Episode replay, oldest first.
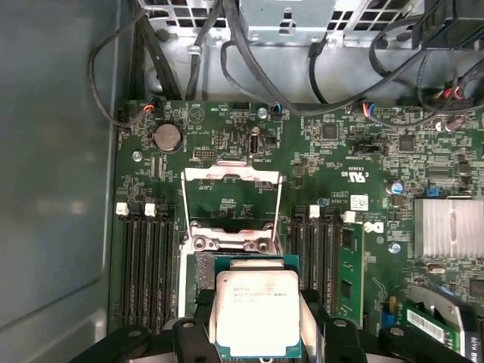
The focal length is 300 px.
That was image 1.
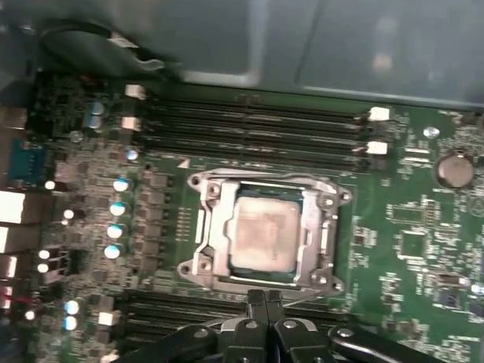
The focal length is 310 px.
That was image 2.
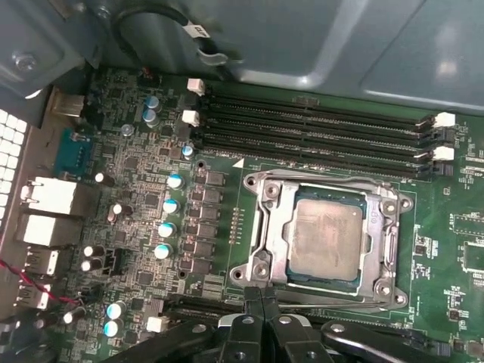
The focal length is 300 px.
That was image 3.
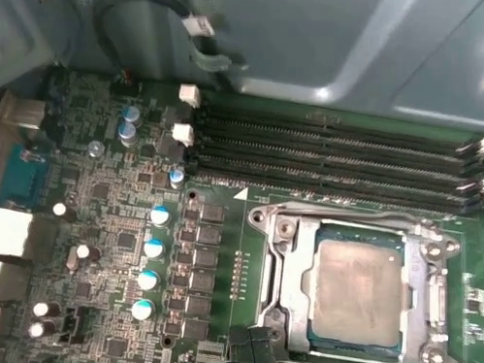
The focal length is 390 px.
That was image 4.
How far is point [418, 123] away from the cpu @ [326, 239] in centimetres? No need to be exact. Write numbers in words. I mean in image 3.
nine centimetres
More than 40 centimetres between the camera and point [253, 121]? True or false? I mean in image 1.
false
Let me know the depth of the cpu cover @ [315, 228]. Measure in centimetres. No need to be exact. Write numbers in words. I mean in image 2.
nineteen centimetres
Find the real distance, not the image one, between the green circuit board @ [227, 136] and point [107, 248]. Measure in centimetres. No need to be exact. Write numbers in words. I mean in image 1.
twelve centimetres
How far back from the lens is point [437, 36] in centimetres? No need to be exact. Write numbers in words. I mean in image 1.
seventeen centimetres
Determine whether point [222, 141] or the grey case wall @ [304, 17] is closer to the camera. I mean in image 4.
the grey case wall @ [304, 17]
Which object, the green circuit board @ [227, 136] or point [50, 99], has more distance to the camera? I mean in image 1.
the green circuit board @ [227, 136]
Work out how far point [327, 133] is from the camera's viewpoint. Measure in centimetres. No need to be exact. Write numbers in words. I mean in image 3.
nineteen centimetres
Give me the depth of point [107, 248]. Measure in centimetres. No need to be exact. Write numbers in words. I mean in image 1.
twenty-two centimetres
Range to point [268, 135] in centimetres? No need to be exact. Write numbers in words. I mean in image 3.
nineteen centimetres
